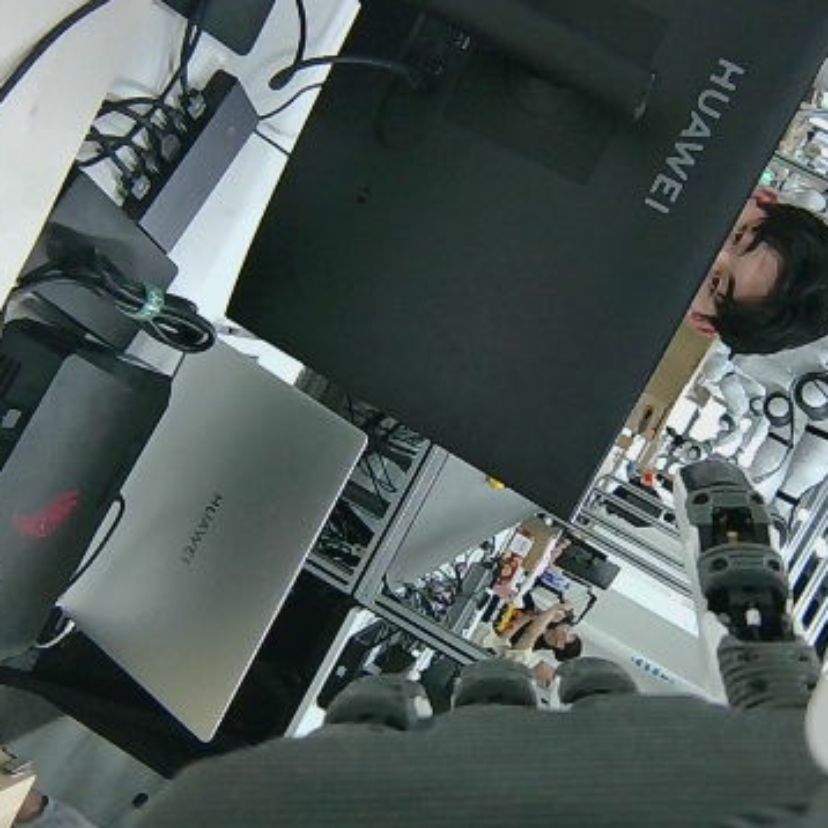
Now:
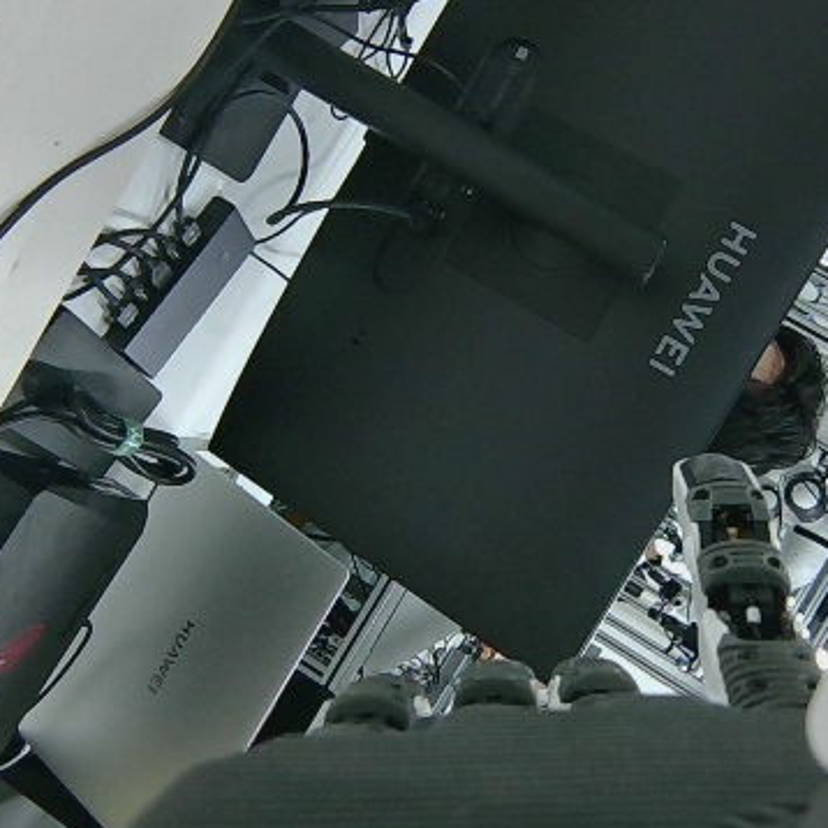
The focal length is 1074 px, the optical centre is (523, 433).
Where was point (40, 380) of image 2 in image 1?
[61, 244]
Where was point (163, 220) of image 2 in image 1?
[168, 92]
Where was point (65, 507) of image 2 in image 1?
[94, 373]
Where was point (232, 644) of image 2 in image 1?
[259, 511]
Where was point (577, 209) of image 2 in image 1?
[568, 45]
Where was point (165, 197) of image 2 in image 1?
[169, 68]
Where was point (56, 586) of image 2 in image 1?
[89, 453]
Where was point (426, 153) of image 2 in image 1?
[420, 0]
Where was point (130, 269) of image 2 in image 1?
[140, 140]
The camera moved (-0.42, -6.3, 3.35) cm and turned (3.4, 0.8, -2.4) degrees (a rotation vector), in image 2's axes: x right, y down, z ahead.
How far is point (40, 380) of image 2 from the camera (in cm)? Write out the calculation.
Same point in image 1: (61, 244)
Lens distortion: small
Corrected for the turn = (61, 244) rotated by (-3.4, -0.8, 2.4) degrees = (54, 289)
Shift in y = 289 − 380 = -91 px
Pixels from centre = 289 − 433 = -144 px
Depth = (focal length × move down − pixels from centre × move ahead) ÷ shift = (1074 × (-6.3) − (-144) × 3.35) ÷ (-91) = (-6766.2 − (-482.4)) ÷ (-91) = -6283.8 ÷ (-91) = 69.1 cm
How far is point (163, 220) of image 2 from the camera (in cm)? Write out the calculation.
Same point in image 1: (168, 92)
Lens distortion: small
Corrected for the turn = (168, 92) rotated by (-3.4, -0.8, 2.4) degrees = (171, 145)
Shift in y = 145 − 220 = -75 px
Pixels from centre = 145 − 433 = -288 px
Depth = (focal length × move down − pixels from centre × move ahead) ÷ shift = (1074 × (-6.3) − (-288) × 3.35) ÷ (-75) = (-6766.2 − (-964.8)) ÷ (-75) = -5801.4 ÷ (-75) = 77.4 cm
